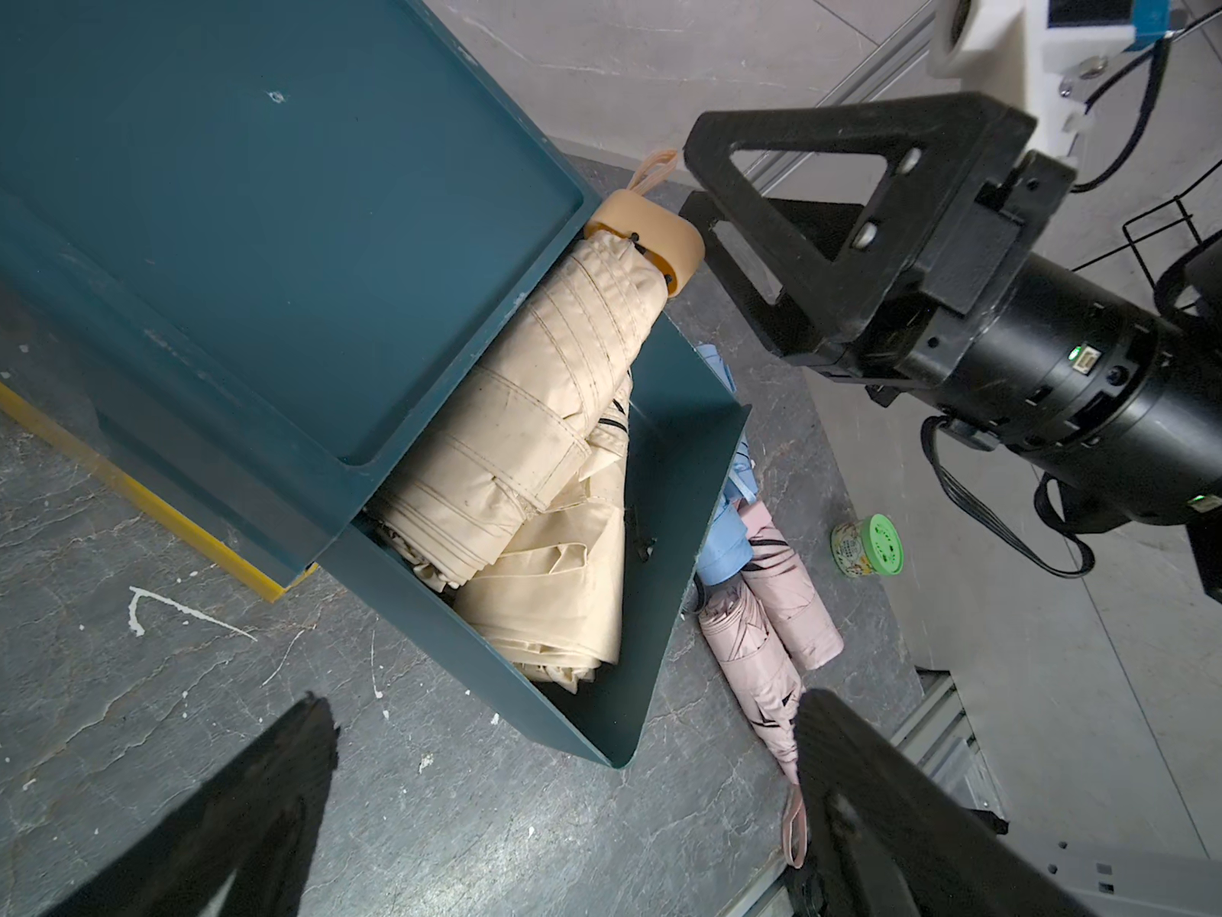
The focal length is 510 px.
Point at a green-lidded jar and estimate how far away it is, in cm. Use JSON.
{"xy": [866, 547], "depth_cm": 61.8}
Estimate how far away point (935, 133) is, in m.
0.136
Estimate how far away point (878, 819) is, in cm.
7.3
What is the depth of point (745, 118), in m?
0.158
